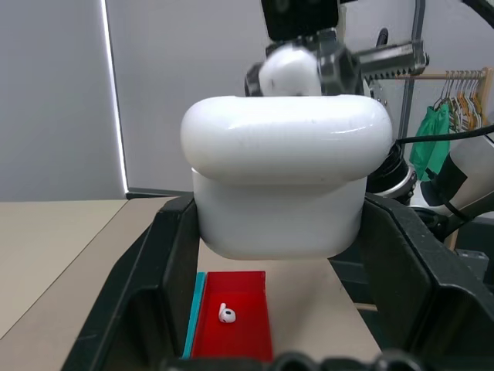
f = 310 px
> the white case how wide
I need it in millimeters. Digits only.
47
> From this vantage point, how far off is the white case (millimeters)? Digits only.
77
